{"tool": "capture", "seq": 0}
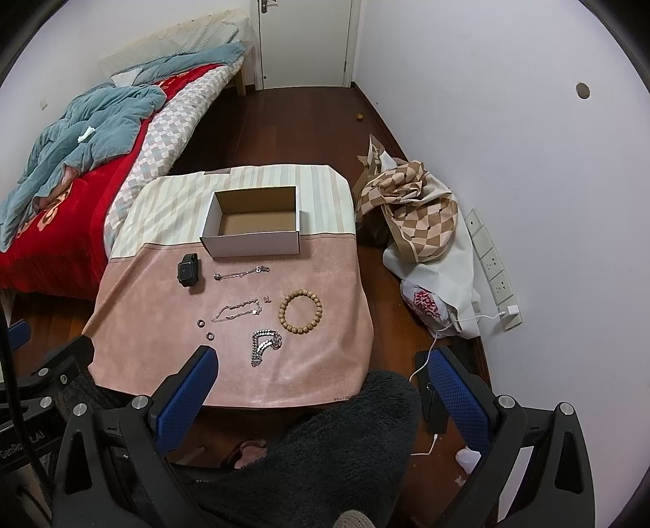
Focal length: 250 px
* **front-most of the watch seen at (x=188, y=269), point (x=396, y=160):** the watch seen at (x=188, y=269)
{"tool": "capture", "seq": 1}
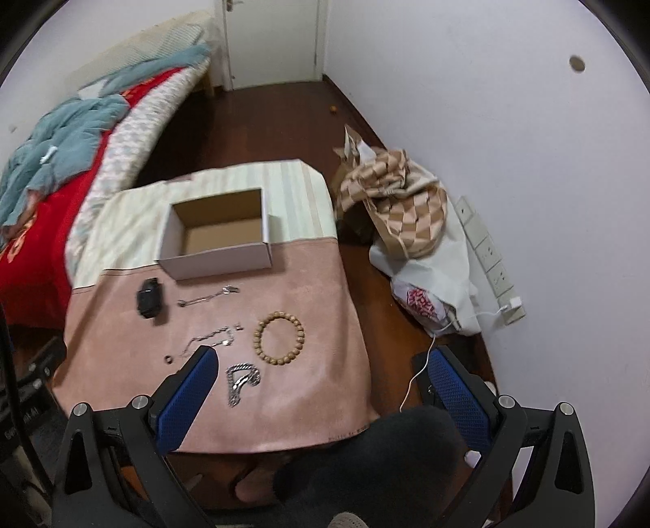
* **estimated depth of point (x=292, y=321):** 36.2 centimetres
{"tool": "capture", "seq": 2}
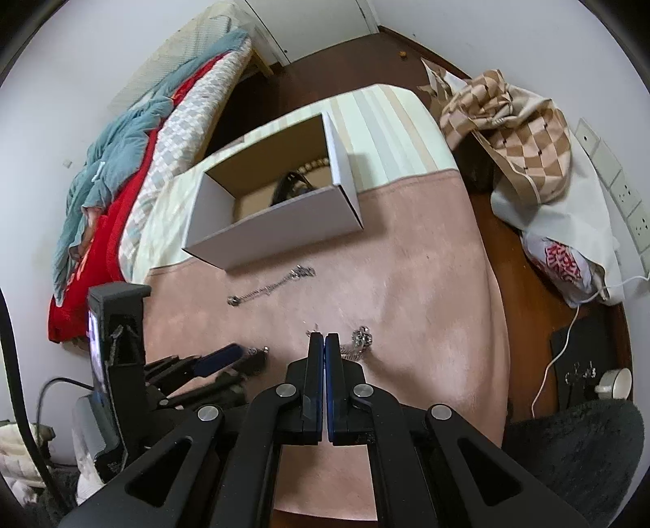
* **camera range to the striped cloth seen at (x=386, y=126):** 27.4 centimetres
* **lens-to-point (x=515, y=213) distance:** 49.3 centimetres
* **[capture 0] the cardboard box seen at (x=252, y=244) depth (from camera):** 43.9 centimetres
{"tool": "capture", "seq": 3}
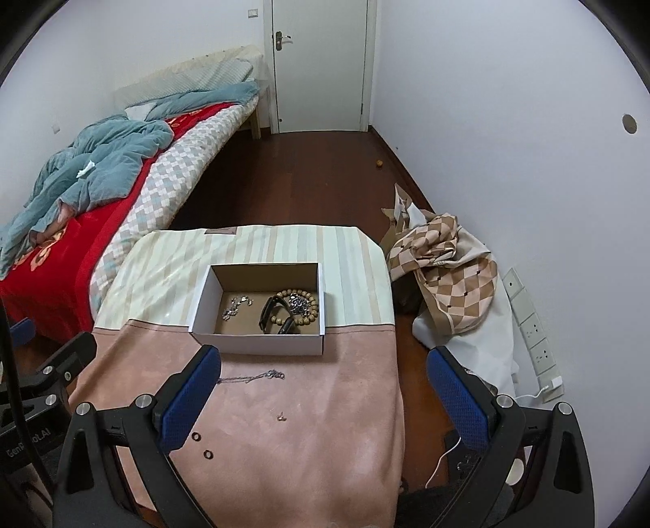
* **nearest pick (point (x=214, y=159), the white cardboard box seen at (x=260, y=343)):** the white cardboard box seen at (x=260, y=343)
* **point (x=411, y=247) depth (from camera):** 70.8 centimetres
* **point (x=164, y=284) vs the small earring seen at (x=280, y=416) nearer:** the small earring seen at (x=280, y=416)
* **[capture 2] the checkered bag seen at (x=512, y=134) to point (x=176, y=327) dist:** 84.3 centimetres
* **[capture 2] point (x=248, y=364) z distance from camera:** 20.8 centimetres
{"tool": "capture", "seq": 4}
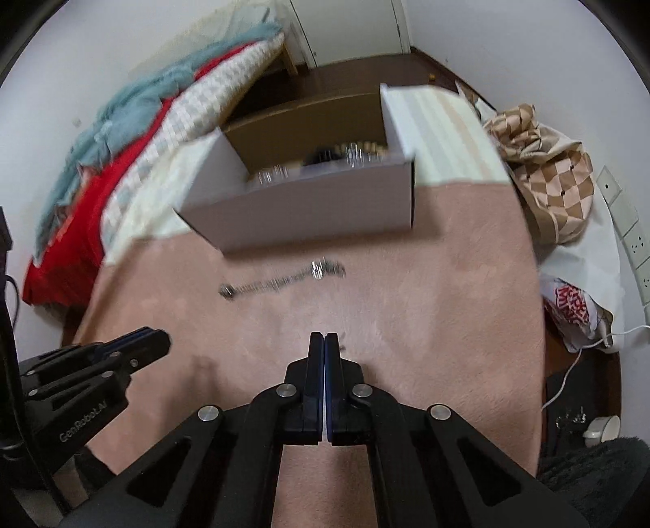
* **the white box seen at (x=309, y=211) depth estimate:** 17.6 centimetres
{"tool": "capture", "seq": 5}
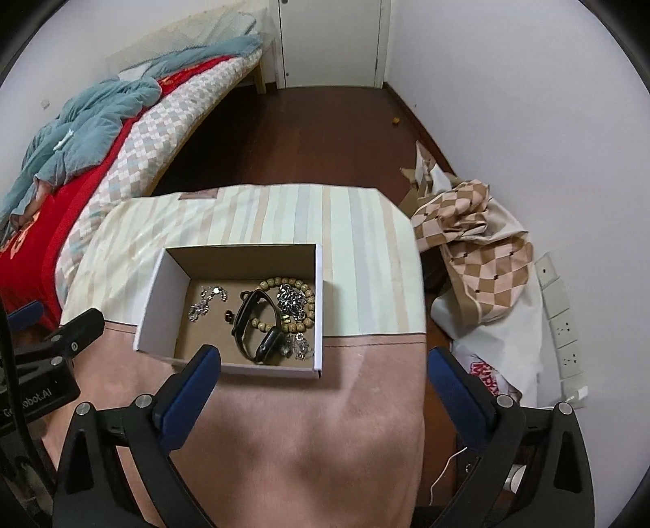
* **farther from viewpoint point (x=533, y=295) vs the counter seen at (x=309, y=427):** point (x=533, y=295)
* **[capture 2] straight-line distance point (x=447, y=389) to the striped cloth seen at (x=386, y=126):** 30.2 centimetres
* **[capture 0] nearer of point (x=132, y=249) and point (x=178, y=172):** point (x=132, y=249)
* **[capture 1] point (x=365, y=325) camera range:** 82.6 centimetres
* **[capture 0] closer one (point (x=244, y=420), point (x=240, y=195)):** point (x=240, y=195)
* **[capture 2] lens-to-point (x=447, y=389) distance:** 16.2 centimetres
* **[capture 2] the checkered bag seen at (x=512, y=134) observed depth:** 43.6 centimetres
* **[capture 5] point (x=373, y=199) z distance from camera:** 35.3 centimetres
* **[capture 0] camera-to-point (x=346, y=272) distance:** 47.0 centimetres
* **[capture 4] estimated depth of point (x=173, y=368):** 18.9 centimetres
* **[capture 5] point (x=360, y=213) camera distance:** 34.1 centimetres
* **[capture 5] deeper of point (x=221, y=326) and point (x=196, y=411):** point (x=221, y=326)
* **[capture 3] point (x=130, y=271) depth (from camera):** 44.0 centimetres
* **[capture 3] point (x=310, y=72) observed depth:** 165.1 centimetres
